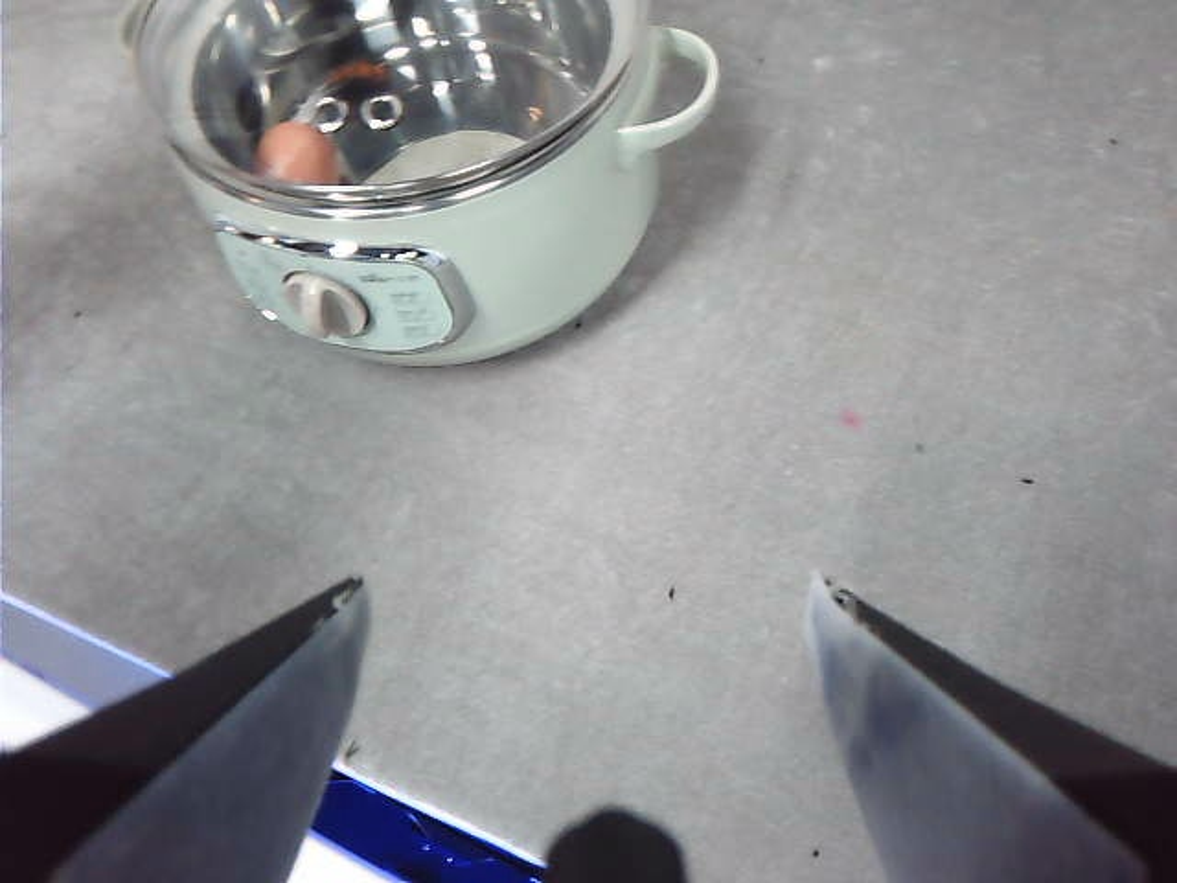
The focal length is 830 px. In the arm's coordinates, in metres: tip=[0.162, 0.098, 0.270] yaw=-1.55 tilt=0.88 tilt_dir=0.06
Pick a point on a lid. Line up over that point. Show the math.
Lid: pixel (462, 76)
Where the gripper would land: (625, 790)
Offset right in the image ≈ -0.090 m
Offset up in the image ≈ 0.377 m
Image right, in the arm's axes = (cos(yaw), sin(yaw)) = (cos(-1.55), sin(-1.55)) = (0.021, -1.000)
Image up, in the arm's axes = (-sin(yaw), cos(yaw)) = (1.000, 0.021)
Move = offset right × image right + offset up × image up = -0.090 × (0.021, -1.000) + 0.377 × (1.000, 0.021) = (0.375, 0.098) m
Goal = tip + move = (0.162, 0.098) + (0.375, 0.098) = (0.537, 0.196) m
Distance to move = √(0.375² + 0.098²) = 0.388 m
Lined up before moving (within 0.02 m)? 0.388 ≥ 0.02, so no
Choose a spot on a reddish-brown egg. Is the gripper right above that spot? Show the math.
Reddish-brown egg: pixel (297, 151)
Where the gripper would land: (625, 790)
Offset right in the image ≈ -0.163 m
Offset up in the image ≈ 0.289 m
Image right, in the arm's axes = (cos(yaw), sin(yaw)) = (cos(-1.55), sin(-1.55)) = (0.021, -1.000)
Image up, in the arm's axes = (-sin(yaw), cos(yaw)) = (1.000, 0.021)
Move = offset right × image right + offset up × image up = -0.163 × (0.021, -1.000) + 0.289 × (1.000, 0.021) = (0.286, 0.169) m
Goal = tip + move = (0.162, 0.098) + (0.286, 0.169) = (0.448, 0.267) m
Distance to move = √(0.286² + 0.169²) = 0.332 m
Lined up (within 0.02 m)? 0.332 ≥ 0.02, so no
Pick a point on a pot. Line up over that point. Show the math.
Pot: pixel (536, 241)
Where the gripper would land: (625, 790)
Offset right in the image ≈ -0.037 m
Offset up in the image ≈ 0.220 m
Image right, in the arm's axes = (cos(yaw), sin(yaw)) = (cos(-1.55), sin(-1.55)) = (0.021, -1.000)
Image up, in the arm's axes = (-sin(yaw), cos(yaw)) = (1.000, 0.021)
Move = offset right × image right + offset up × image up = -0.037 × (0.021, -1.000) + 0.220 × (1.000, 0.021) = (0.219, 0.042) m
Goal = tip + move = (0.162, 0.098) + (0.219, 0.042) = (0.381, 0.140) m
Distance to move = √(0.219² + 0.042²) = 0.223 m
Lined up before moving (within 0.02 m)? 0.223 ≥ 0.02, so no
